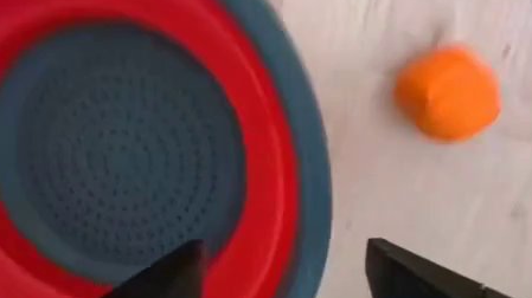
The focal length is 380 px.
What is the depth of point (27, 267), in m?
0.21
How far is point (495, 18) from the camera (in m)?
0.17
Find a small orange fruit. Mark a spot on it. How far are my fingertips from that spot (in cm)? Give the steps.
Where the fingertips would meet: pixel (284, 255), depth ~ 10.9 cm
Small orange fruit: pixel (447, 85), depth ~ 14.6 cm
Forward = object depth - fingertip depth = 14.6 - 10.9 = 3.7 cm
Right of the fingertips ~ 6.6 cm
Down from the fingertips ~ -5.9 cm
Straight-line distance = sqrt(forward**2 + right**2 + down**2) = sqrt(3.7**2 + 6.6**2 + (-5.9)**2) = 9.6 cm
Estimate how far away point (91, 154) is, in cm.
20.0
